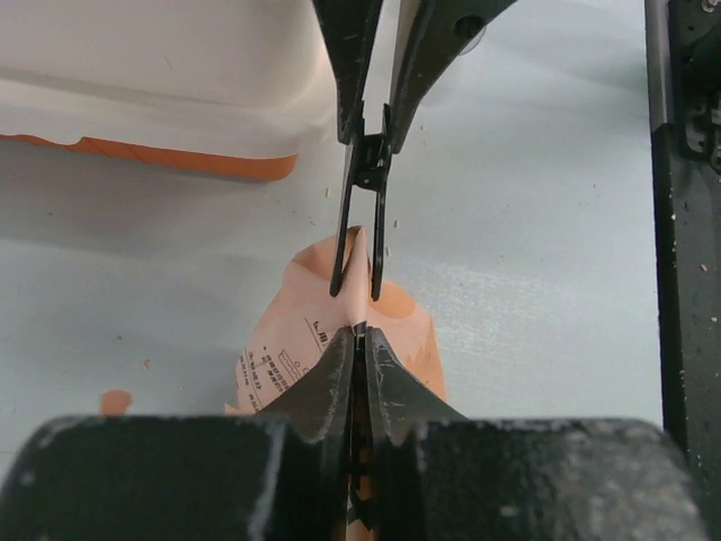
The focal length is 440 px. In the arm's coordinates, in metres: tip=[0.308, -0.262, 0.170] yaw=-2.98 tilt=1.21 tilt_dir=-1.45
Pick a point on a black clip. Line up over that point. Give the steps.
Black clip: at (368, 152)
Spot straight below the gripper: (363, 326)
Error right in the image ≈ 0.002 m
Error up in the image ≈ 0.068 m
Image right, in the arm's axes = (cos(yaw), sin(yaw)) = (cos(-2.98), sin(-2.98)) = (-0.987, -0.161)
Image up, in the arm's axes = (-sin(yaw), cos(yaw)) = (0.161, -0.987)
Move = error right × image right + error up × image up = 0.002 × (-0.987, -0.161) + 0.068 × (0.161, -0.987) = (0.009, -0.067) m
New position = tip + move = (0.308, -0.262) + (0.009, -0.067) = (0.317, -0.329) m
Length of the move = √(0.009² + (-0.067)²) = 0.068 m
Lined up before moving (within 0.02 m)? 0.068 ≥ 0.02, so no
